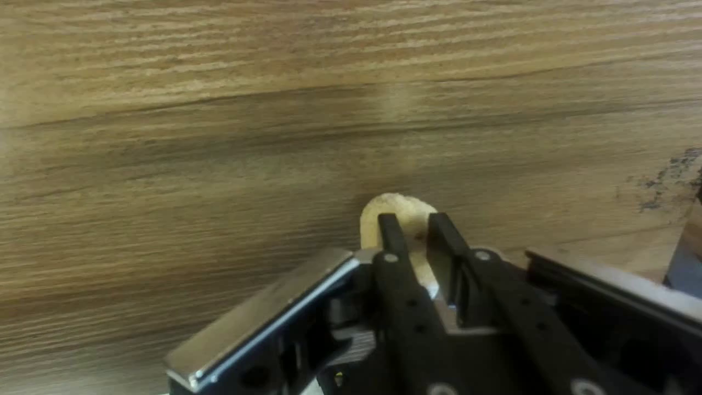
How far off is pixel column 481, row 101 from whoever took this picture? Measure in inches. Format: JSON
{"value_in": 7.1}
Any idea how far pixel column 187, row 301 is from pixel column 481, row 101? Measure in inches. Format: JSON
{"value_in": 6.6}
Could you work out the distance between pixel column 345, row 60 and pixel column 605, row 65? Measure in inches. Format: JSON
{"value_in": 4.7}
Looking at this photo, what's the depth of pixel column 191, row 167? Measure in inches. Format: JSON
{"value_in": 6.6}
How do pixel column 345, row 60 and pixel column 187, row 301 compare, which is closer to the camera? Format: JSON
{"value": "pixel column 345, row 60"}
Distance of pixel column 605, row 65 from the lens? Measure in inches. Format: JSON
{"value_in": 7.2}
